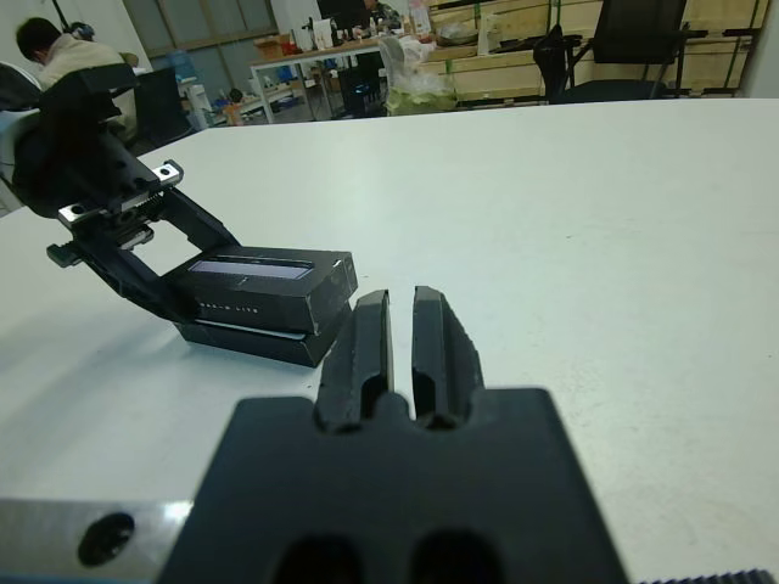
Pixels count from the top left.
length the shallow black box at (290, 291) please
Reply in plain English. The actual length of the shallow black box at (290, 291) is close to 11.0 cm.
